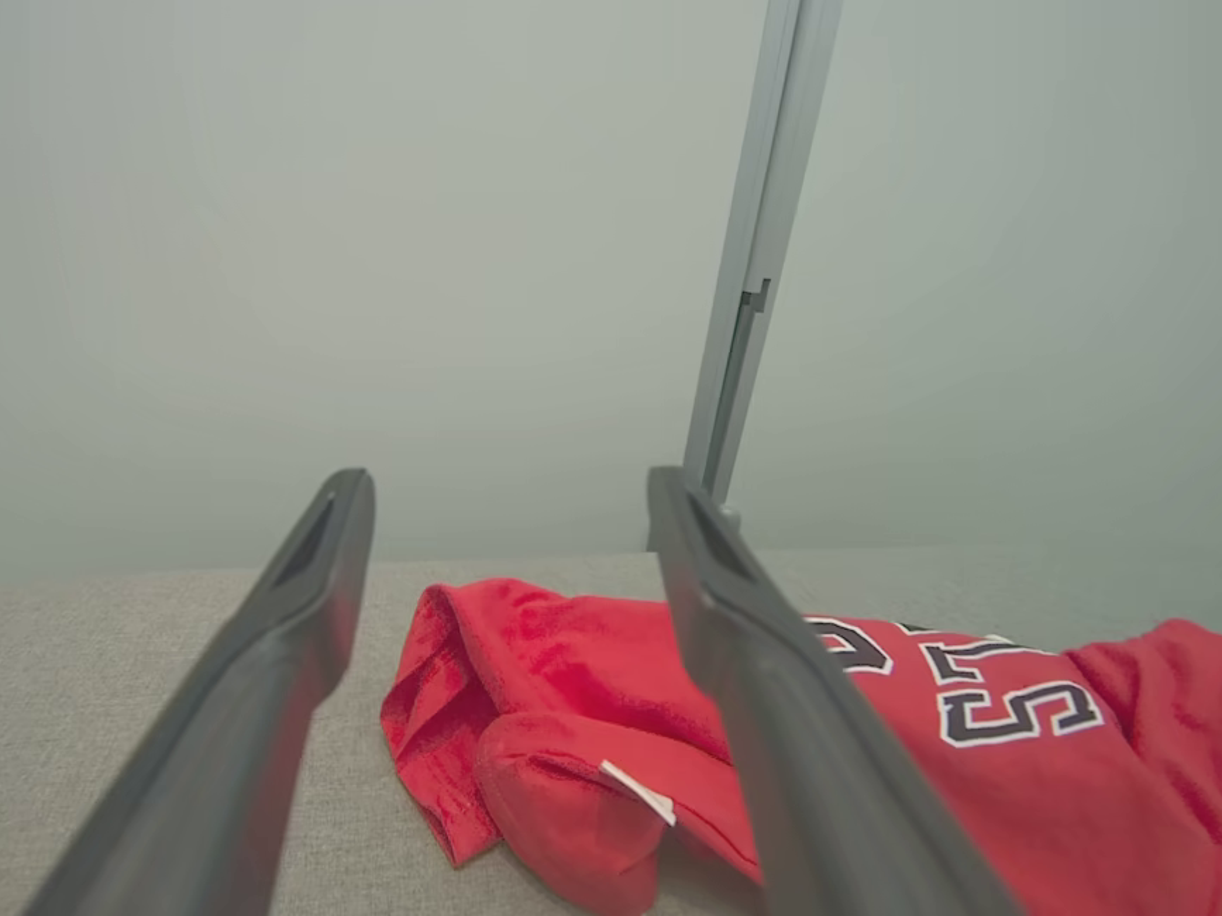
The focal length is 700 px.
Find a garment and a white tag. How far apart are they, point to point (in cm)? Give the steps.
Garment: at (1138, 763), depth: about 23.9 cm
White tag: at (656, 798), depth: about 20.7 cm
Gap in the image plane: about 18.1 cm
Depth gap = 23.9 - 20.7 = 3.2 cm
Straight-line distance = sqrt(gap in the image plane^2 + depth gap^2) = sqrt(18.1^2 + 3.2^2) = 18.4 cm
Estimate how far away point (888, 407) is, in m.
0.78
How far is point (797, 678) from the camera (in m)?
0.07
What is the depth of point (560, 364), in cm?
68.9
